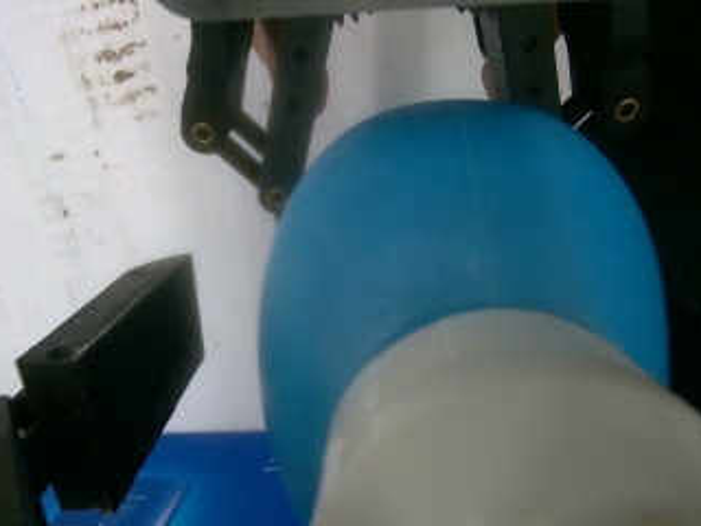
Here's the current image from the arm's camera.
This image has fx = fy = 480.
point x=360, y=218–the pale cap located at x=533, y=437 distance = 3.8 cm
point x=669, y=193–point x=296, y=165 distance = 31.0 cm
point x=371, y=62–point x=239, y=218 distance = 10.9 cm
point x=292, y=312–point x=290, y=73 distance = 5.6 cm
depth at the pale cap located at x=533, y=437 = 4.6 cm
